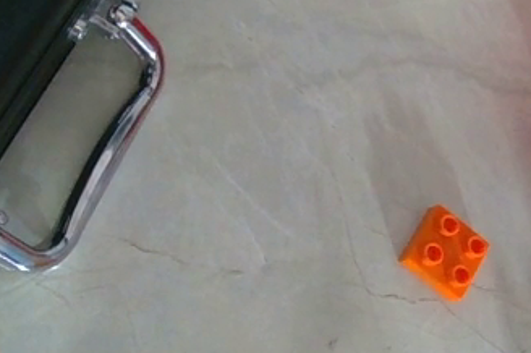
If the robot kept only the left half of the image, would the chrome handle still be visible? Yes.
Suppose you stand behind the camera facing the same way. Which shoulder, right or left, is the chrome handle closer to? Left.
Suppose I mirror this picture across its vertical axis. Would the single orange square brick at x=446, y=251 then appear on the left or right? Left.
